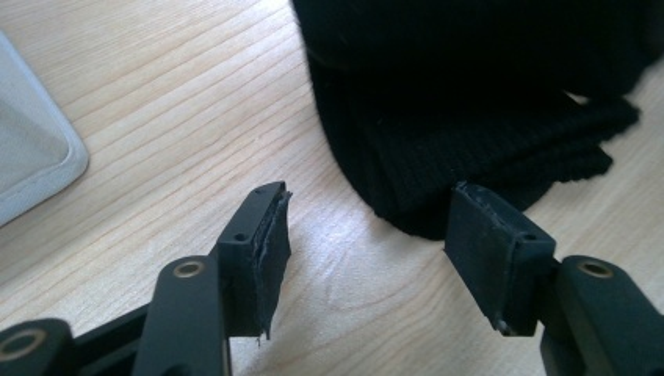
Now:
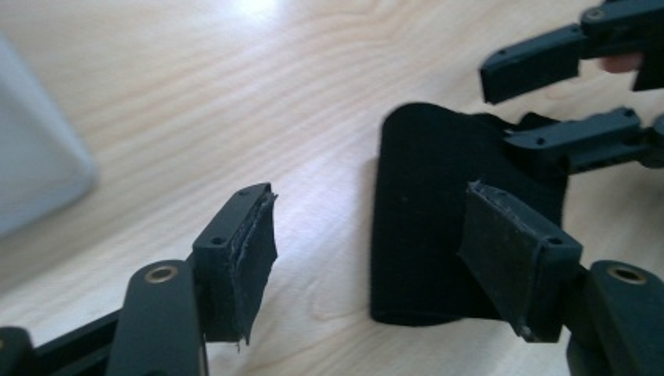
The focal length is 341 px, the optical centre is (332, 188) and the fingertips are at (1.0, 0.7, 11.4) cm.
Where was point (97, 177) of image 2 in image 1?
[87, 162]
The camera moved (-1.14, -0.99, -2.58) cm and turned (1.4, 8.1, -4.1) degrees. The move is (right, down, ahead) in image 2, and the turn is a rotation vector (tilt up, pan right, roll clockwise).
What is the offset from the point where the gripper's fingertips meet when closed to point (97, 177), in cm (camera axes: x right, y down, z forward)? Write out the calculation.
Same point in image 1: (87, 162)
Lens distortion: small
Without the rotation = (87, 162) rotated by (-1.4, -8.1, 4.1) degrees = (8, 146)
Parallax in x = 8 - 97 = -89 px
Pixels from centre = 8 - 332 = -324 px
Depth = (focal length * move right - pixels from centre * move ahead) / parallax = (341 * (-1.14) - (-324) * (-2.58)) / (-89) = (-388.74 - 835.92) / (-89) = -1224.66 / (-89) = 13.8 cm
Right of the camera = (x - centre x) * depth / focal length = (97 - 332) * 13.8 / 341 = -9.5 cm
Down from the camera = (y - centre y) * depth / focal length = (177 - 188) * 13.8 / 341 = -0.4 cm
Offset = (right, down, depth) - fingertips = (-9.5, -0.4, 13.8) - (1.0, 0.7, 11.4) = (-10.5, -1.1, 2.4) cm
Between the fingers? no
